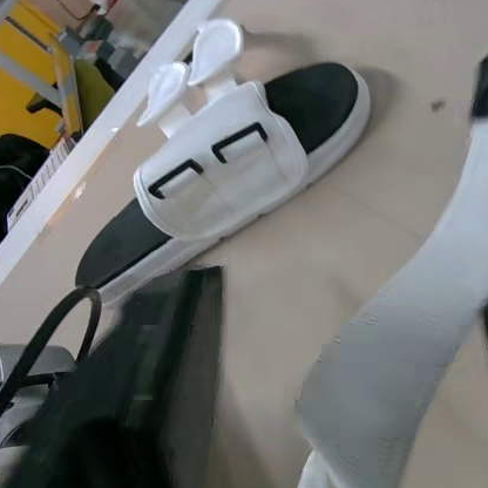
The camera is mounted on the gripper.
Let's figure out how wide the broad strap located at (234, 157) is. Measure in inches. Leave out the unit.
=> 3
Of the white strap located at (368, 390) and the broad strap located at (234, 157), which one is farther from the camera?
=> broad strap
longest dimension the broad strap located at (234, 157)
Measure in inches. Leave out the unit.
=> 4
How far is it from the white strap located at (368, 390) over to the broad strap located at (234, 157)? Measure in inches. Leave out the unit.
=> 8
